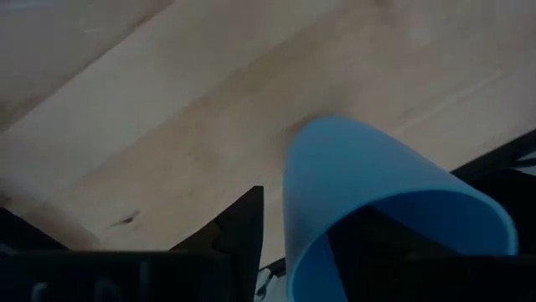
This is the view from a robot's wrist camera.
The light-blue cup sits 43 mm from the gripper's fingertips.
